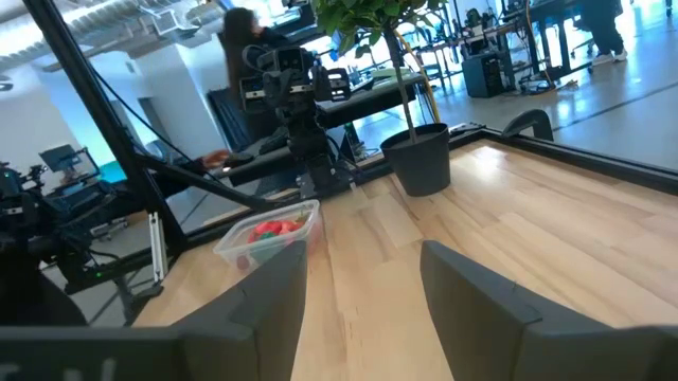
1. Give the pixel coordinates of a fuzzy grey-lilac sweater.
Not in the image
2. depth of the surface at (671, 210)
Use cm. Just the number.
35.0
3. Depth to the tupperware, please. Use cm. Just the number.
55.5
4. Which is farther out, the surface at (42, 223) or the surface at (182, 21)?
surface at (182, 21)
